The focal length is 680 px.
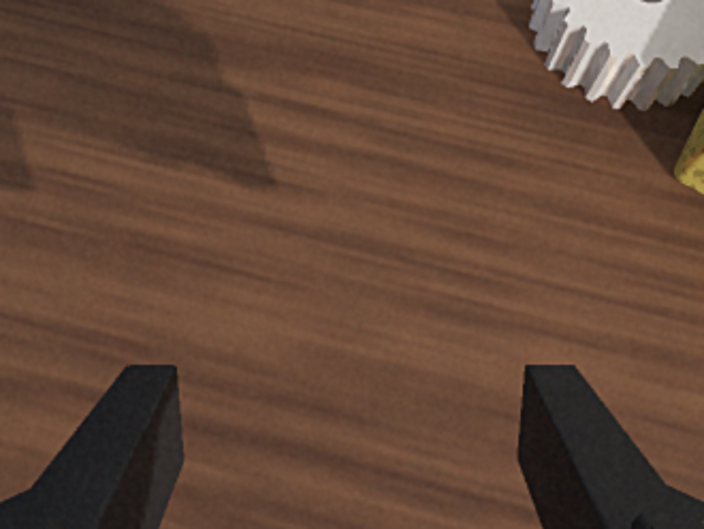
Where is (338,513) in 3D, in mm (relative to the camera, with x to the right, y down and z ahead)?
(-3, 56, 157)

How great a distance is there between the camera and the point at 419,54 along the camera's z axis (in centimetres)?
20.2

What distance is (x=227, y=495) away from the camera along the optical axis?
158mm

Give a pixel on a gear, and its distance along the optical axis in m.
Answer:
[628, 30], 0.182 m

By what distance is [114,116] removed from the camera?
19.3 centimetres

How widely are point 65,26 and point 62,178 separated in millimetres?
53

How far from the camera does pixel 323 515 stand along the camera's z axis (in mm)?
157

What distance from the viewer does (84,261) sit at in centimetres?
17.7

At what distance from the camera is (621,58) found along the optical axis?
0.181m

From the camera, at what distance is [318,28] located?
0.205 metres

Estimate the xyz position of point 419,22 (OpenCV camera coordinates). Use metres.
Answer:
(0.021, -0.076, 0.207)

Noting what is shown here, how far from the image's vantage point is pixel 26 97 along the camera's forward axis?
0.637 ft

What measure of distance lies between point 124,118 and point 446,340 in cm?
10.9
